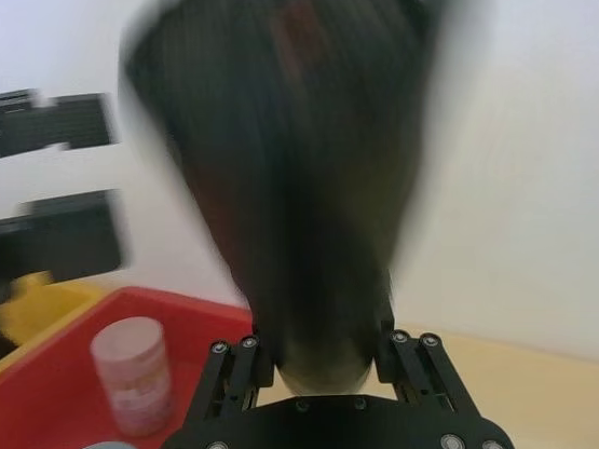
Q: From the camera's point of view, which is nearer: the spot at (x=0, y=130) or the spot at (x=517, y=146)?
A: the spot at (x=0, y=130)
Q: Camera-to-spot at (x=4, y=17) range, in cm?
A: 34.9 cm
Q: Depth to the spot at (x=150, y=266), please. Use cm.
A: 40.3 cm
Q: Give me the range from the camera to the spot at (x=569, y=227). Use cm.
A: 26.5 cm
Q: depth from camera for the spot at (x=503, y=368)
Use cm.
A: 30.5 cm
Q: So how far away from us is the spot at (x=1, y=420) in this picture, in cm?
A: 30.1 cm
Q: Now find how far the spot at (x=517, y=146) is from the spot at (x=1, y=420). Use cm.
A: 39.3 cm
